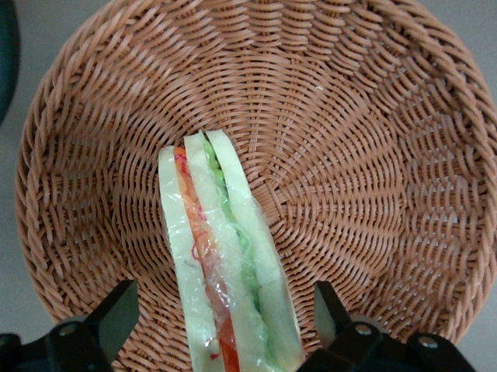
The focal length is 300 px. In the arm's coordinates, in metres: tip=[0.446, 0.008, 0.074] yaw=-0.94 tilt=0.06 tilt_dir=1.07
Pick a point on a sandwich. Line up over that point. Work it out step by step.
Sandwich: at (225, 267)
Where the gripper would land: (228, 286)
Gap right in the picture ≈ 0.001 m
Gap up in the picture ≈ 0.018 m
Picture right, in the arm's axes = (cos(yaw), sin(yaw)) = (cos(-0.94), sin(-0.94)) = (0.590, -0.808)
Picture up, in the arm's axes = (-sin(yaw), cos(yaw)) = (0.808, 0.590)
Move = gap right × picture right + gap up × picture up = 0.001 × (0.590, -0.808) + 0.018 × (0.808, 0.590) = (0.015, 0.010) m
New position = tip + move = (0.446, 0.008) + (0.015, 0.010) = (0.461, 0.018) m
Length of the move = √(0.015² + 0.010²) = 0.018 m
Lined up to begin with (within 0.02 m)? 0.018 < 0.02, so yes
